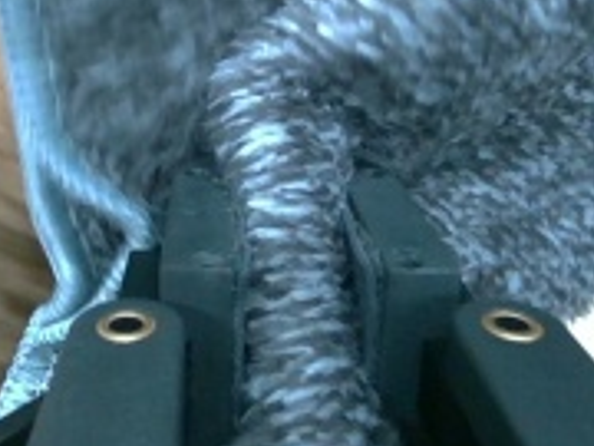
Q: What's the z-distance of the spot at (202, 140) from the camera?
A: about 100 millimetres
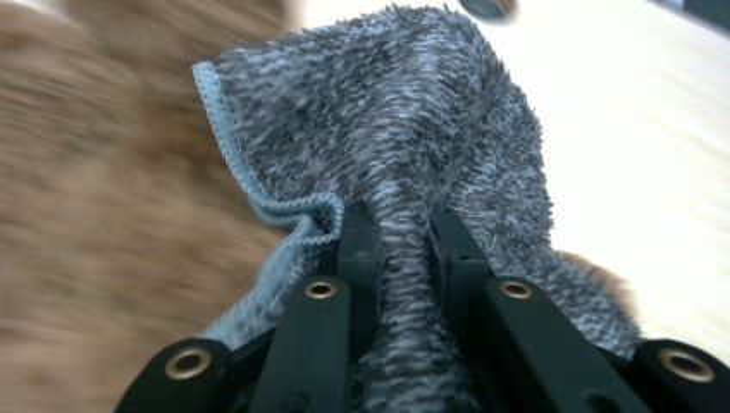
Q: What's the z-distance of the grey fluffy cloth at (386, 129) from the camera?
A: about 100 millimetres
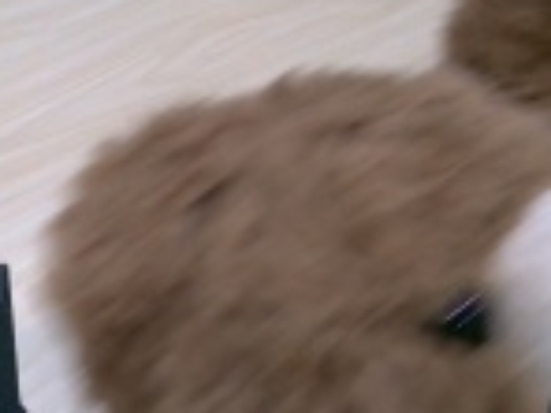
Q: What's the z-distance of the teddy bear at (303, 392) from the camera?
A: about 140 millimetres
